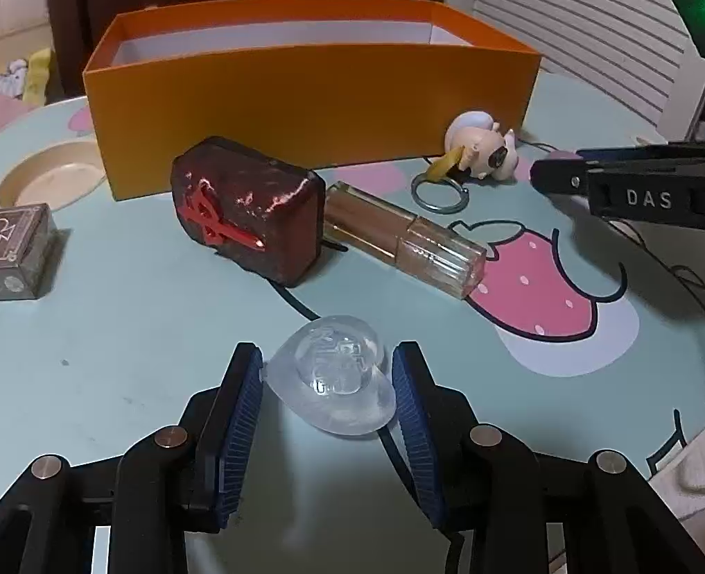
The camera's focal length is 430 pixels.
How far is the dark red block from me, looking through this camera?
132 mm
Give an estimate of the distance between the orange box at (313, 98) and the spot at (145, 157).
80 mm
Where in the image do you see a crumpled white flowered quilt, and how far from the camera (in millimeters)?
I don't see the crumpled white flowered quilt anywhere in the frame.
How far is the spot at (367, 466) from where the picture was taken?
113 mm
